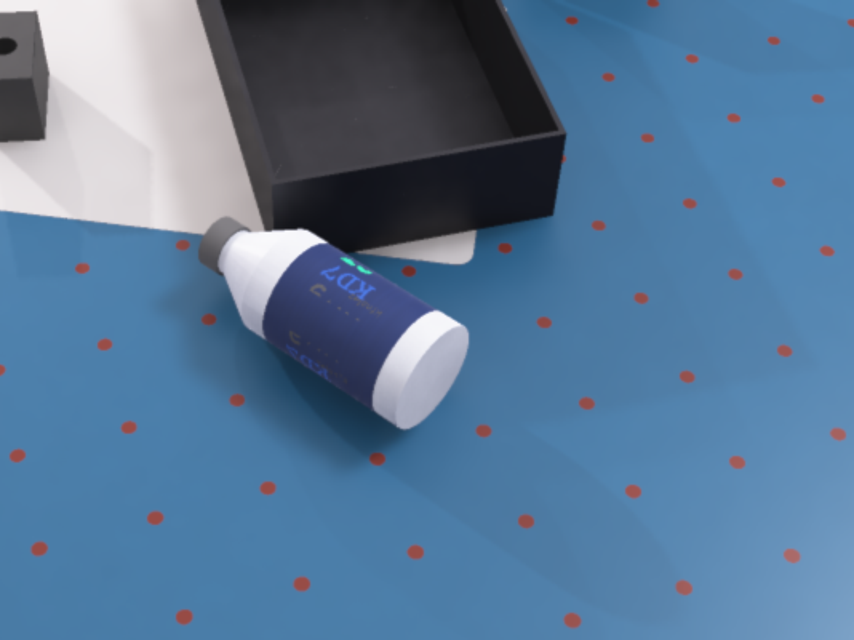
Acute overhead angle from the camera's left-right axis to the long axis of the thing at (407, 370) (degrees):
38
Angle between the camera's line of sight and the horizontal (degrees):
50
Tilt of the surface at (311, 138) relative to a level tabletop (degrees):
0
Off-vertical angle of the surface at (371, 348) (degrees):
50
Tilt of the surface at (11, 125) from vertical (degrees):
0
